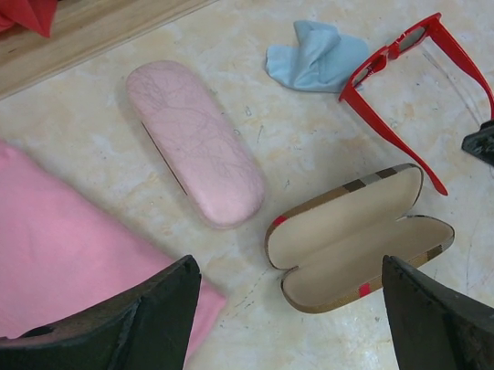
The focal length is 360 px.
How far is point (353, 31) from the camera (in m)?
0.397
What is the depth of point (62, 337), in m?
0.069
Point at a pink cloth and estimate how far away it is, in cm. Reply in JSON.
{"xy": [63, 258], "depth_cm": 25.8}
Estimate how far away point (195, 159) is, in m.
0.285
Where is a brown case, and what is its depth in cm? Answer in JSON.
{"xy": [330, 242], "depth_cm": 32.5}
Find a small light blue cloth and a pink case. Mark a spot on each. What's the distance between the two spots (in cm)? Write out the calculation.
Small light blue cloth: at (323, 61), depth ~ 36.5 cm
Pink case: at (197, 143), depth ~ 28.8 cm
Difference in the image plane ~ 14.9 cm
Depth difference = 36.5 - 28.8 = 7.7 cm
Total distance = sqrt(difference in the image plane**2 + depth difference**2) = sqrt(14.9**2 + 7.7**2) = 16.8 cm
